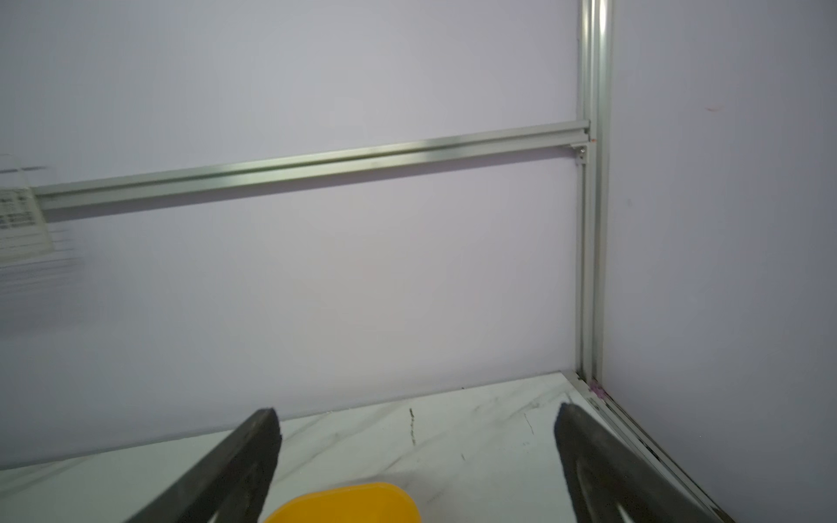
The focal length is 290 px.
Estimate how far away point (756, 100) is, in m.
0.261
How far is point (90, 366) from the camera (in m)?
0.485
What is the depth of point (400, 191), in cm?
46.2
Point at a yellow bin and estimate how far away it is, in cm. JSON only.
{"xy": [373, 502], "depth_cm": 30.4}
